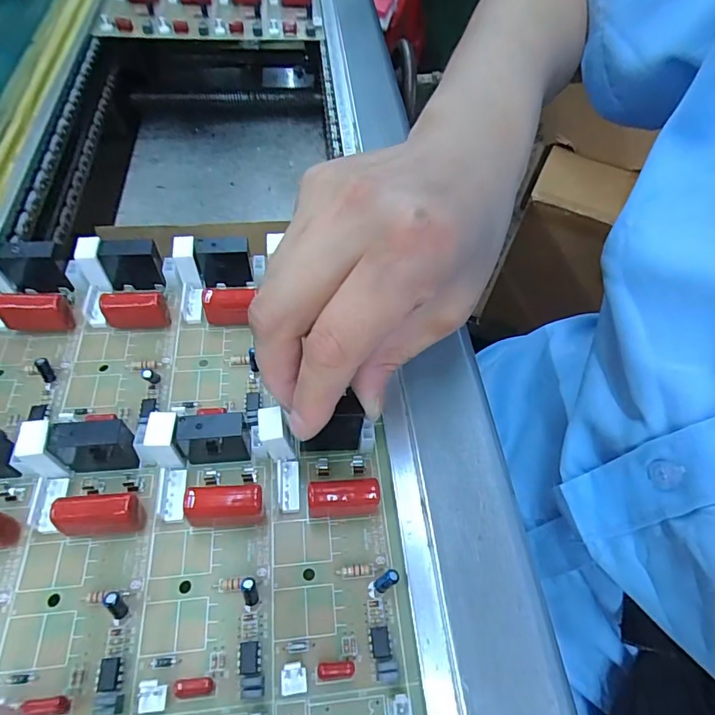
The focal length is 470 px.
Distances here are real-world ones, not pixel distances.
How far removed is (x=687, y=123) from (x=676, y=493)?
0.15 m

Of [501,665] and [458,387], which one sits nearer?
[501,665]

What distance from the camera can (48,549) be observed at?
175 mm

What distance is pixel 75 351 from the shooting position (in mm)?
224

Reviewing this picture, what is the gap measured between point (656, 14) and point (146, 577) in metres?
0.33

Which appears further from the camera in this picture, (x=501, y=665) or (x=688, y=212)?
(x=688, y=212)

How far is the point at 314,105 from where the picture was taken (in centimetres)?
49.9

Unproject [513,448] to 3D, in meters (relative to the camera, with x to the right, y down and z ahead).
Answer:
(0.113, 0.066, 0.343)

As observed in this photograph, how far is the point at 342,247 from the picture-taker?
5.69 inches

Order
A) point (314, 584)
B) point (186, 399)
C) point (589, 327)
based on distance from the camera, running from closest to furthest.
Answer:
point (314, 584) → point (186, 399) → point (589, 327)

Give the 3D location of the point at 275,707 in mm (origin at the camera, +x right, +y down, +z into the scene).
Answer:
(-27, 115, 154)

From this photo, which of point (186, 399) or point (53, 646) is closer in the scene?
point (53, 646)

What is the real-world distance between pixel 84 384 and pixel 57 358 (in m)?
0.02

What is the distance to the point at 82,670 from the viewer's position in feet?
0.51

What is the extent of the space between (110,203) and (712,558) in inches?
19.63

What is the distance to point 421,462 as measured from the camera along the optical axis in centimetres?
19.1

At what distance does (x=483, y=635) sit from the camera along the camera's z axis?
158 millimetres

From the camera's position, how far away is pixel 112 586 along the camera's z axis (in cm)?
17.0

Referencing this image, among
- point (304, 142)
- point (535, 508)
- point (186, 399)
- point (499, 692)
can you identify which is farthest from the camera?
point (304, 142)

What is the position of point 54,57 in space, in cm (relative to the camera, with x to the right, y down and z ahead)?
(-21.7, -21.5, 34.0)

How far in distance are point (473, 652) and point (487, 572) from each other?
0.03 m

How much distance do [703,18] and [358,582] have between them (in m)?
0.27

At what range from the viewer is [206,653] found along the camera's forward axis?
0.526 feet
